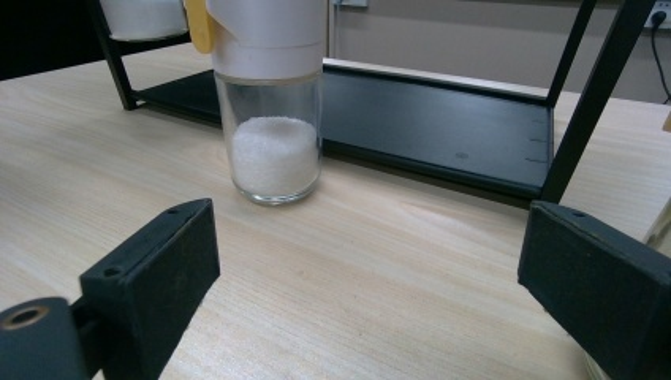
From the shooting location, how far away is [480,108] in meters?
0.339

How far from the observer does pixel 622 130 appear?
1.097 ft

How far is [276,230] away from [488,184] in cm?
13.6

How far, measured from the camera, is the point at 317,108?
20.0 cm

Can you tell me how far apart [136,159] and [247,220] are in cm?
12.6

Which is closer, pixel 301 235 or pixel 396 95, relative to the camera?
pixel 301 235

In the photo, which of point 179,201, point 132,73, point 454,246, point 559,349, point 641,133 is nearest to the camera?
point 559,349

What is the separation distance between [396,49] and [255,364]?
5.620 feet

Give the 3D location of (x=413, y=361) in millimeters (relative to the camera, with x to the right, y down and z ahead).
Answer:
(31, 68, 135)

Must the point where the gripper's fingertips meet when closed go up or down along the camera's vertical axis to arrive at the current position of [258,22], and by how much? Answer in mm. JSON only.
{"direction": "up", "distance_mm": 81}

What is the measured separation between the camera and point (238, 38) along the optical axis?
157mm

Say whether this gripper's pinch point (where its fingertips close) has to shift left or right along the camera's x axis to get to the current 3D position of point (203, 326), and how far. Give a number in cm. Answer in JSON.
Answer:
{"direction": "left", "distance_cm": 6.5}

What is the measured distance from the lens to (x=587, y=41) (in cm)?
131.1

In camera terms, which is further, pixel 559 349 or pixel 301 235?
pixel 301 235

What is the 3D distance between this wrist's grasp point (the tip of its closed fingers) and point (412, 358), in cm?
6.9

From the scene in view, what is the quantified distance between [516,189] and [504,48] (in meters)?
1.493

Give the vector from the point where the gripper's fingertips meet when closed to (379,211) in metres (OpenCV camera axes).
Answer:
(0.019, 0.007, 0.105)

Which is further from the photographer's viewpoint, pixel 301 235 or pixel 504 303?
pixel 301 235

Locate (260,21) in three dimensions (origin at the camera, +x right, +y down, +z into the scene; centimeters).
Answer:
(-3.3, -7.5, 15.3)

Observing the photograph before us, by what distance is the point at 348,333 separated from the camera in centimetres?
14.5

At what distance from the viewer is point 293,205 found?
221mm

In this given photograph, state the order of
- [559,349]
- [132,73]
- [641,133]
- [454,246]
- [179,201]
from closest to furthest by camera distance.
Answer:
1. [559,349]
2. [454,246]
3. [179,201]
4. [641,133]
5. [132,73]

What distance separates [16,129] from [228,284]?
294mm

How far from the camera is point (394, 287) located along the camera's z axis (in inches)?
6.54

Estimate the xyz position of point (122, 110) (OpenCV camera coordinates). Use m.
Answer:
(-0.219, -0.082, 0.353)

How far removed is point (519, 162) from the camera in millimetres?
251

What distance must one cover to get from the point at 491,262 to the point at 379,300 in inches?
2.64
